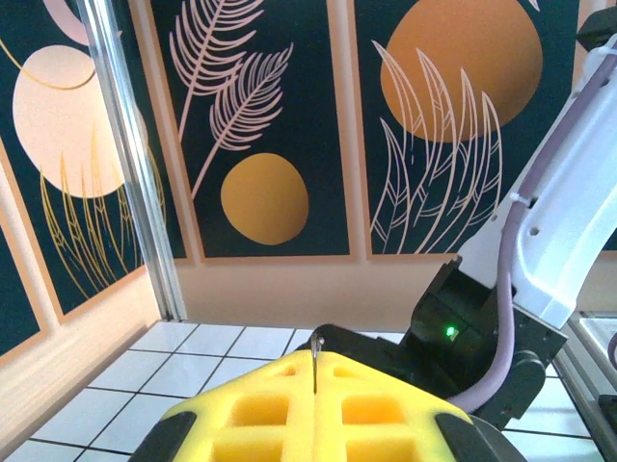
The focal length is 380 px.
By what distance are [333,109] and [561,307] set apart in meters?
0.499

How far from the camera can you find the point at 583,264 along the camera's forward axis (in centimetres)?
23.5

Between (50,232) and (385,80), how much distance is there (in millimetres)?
581

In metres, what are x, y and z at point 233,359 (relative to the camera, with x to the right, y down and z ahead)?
(-0.122, 0.211, 0.635)

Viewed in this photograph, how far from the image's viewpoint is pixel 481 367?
22.0 cm

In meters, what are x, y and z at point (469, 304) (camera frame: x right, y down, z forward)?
(0.105, 0.046, 0.245)

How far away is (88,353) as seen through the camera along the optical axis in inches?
25.60

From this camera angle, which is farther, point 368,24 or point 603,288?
point 603,288

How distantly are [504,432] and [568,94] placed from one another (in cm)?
48.0

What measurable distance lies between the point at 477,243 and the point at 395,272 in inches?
18.00

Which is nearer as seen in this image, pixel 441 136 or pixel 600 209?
pixel 600 209

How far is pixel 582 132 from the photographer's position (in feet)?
0.746

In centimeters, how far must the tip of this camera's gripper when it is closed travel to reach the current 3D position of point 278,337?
61.1

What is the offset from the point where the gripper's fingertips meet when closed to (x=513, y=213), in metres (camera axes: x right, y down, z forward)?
(0.132, -0.047, 0.151)

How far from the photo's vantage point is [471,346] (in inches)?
9.01

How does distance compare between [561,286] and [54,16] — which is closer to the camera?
[561,286]

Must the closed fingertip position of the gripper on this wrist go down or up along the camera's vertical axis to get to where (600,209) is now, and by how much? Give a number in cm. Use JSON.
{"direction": "up", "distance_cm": 4.8}

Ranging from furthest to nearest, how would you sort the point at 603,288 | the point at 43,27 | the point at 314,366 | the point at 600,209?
the point at 603,288
the point at 43,27
the point at 600,209
the point at 314,366

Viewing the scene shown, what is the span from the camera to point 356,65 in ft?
2.017

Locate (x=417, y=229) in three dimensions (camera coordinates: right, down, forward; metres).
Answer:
(0.198, -0.006, 0.679)

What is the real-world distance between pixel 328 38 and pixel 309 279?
0.435 meters

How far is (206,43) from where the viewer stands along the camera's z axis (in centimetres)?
65.9

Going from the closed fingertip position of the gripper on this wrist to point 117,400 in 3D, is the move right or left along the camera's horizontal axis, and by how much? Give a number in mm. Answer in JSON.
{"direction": "left", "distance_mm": 286}

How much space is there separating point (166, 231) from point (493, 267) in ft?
2.297

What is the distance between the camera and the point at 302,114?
0.661 meters

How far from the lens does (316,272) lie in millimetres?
755

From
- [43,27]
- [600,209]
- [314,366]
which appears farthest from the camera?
[43,27]
